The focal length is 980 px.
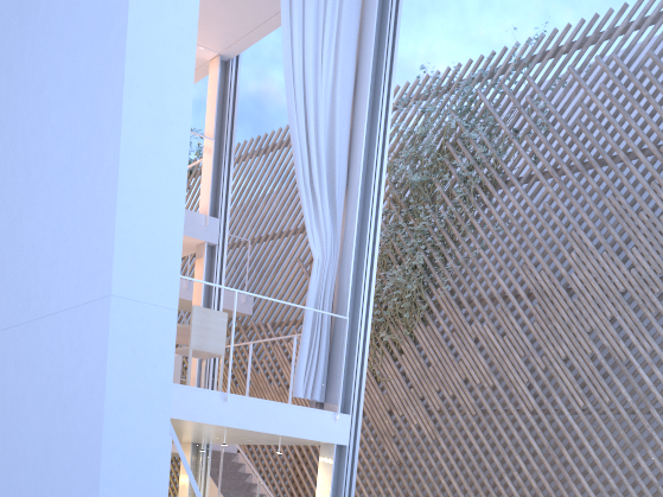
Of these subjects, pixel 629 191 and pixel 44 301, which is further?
pixel 629 191

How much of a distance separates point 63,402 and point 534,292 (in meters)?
4.39

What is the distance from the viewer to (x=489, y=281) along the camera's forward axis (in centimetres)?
727

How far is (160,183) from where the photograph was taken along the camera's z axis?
299 centimetres

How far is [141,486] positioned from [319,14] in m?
3.50

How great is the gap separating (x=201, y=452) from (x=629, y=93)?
3.56 metres

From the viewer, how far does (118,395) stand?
281 cm

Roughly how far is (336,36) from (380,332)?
2.54 metres

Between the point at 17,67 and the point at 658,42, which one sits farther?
the point at 658,42

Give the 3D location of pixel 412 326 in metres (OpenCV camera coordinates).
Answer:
(0.60, 0.55, 7.78)

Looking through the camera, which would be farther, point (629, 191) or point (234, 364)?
point (234, 364)

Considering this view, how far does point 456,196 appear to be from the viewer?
7.75 meters

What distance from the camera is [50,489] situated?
309 cm

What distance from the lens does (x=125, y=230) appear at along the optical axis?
9.54 ft

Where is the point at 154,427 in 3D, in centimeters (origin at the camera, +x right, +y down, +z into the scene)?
(-51, 48, 285)

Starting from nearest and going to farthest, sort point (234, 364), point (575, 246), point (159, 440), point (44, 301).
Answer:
point (159, 440)
point (44, 301)
point (575, 246)
point (234, 364)

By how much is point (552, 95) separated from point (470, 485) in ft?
8.55

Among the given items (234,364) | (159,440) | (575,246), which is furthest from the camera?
(234,364)

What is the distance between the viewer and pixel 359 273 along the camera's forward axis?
18.5ft

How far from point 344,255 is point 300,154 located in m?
0.52

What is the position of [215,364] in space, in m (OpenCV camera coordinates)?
(-0.81, 0.76, 7.10)

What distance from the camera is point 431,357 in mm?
7541

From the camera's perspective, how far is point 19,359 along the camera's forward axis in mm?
3537
